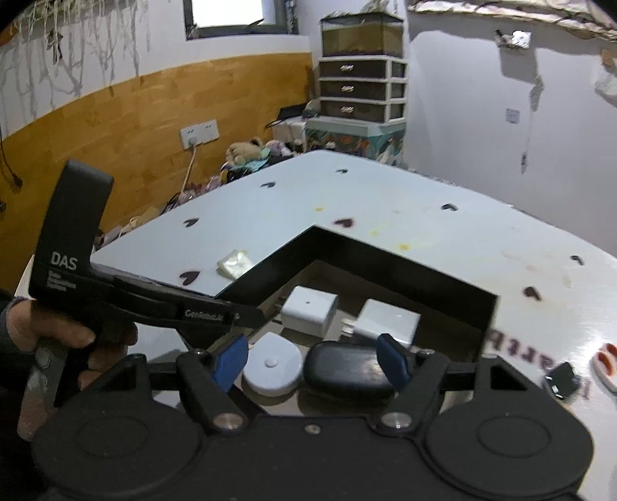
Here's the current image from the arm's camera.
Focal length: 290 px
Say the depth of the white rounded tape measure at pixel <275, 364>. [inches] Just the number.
9.0
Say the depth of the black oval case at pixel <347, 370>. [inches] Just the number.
8.0
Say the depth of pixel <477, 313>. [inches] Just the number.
8.7
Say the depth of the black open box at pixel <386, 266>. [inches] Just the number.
10.5
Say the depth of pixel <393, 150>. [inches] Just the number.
45.5
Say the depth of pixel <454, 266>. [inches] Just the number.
13.5
